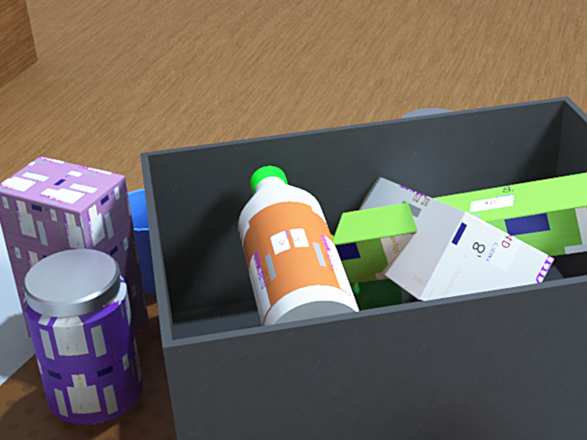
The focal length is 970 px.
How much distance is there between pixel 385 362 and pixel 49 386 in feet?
0.943

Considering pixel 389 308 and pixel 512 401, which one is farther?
pixel 512 401

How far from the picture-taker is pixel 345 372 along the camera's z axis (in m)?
0.635

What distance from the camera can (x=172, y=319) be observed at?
89.1 cm

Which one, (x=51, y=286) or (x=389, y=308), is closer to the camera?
(x=389, y=308)

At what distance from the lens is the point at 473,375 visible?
658mm

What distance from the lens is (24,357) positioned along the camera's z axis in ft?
2.823

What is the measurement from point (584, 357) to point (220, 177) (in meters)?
0.337

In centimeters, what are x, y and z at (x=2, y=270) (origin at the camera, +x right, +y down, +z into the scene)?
(-29.5, 5.2, 97.8)

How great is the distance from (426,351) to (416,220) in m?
0.133

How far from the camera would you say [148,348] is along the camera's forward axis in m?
0.861

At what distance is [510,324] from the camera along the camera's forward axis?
64.0 centimetres

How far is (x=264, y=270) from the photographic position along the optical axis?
68.6cm

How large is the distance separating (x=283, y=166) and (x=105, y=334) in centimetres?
21.5

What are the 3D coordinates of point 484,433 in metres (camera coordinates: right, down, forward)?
(0.136, 0.152, 0.690)

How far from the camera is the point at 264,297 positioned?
0.672 meters

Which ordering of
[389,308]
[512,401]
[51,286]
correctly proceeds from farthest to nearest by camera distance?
[51,286]
[512,401]
[389,308]

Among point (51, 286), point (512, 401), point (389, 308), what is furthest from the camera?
point (51, 286)

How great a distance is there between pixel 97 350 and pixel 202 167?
0.182 metres

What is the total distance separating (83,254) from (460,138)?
0.343 meters

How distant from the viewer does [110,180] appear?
80.2 centimetres

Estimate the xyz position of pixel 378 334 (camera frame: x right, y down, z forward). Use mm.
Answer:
(55, 73, 623)
